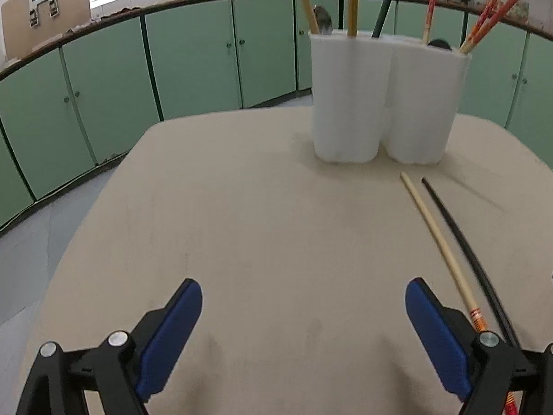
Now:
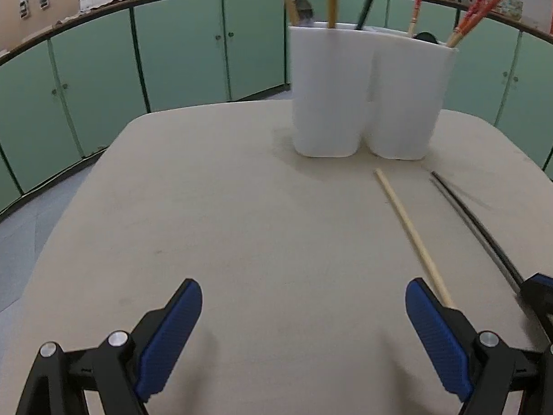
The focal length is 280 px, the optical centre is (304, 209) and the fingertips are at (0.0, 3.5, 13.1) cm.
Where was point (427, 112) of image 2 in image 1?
[442, 117]
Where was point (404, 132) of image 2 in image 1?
[420, 137]
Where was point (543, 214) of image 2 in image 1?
out of view
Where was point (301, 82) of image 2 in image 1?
[321, 90]
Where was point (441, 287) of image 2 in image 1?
[465, 288]
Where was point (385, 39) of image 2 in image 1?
[402, 47]
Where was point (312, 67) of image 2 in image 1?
[332, 73]
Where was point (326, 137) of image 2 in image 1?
[345, 143]
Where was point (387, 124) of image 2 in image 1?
[405, 130]
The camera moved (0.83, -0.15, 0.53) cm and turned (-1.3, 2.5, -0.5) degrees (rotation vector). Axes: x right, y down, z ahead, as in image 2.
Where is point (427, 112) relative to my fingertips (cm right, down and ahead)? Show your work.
Same point in image 1: (442, 117)
Lens distortion: too large to triangulate
Depth ~ 23.3 cm
Right of the camera ~ 11.5 cm
Down from the camera ~ -9.1 cm
Offset = (right, down, depth) - fingertips = (11.5, -9.1, 23.3) - (0.0, 3.5, 13.1) = (11.5, -12.6, 10.2) cm
Between the fingers? no
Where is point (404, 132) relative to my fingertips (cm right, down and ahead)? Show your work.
Same point in image 1: (420, 137)
Lens distortion: too large to triangulate
Depth ~ 24.9 cm
Right of the camera ~ 9.6 cm
Down from the camera ~ -7.4 cm
Offset = (right, down, depth) - fingertips = (9.6, -7.4, 24.9) - (0.0, 3.5, 13.1) = (9.6, -10.9, 11.8) cm
Between the fingers? no
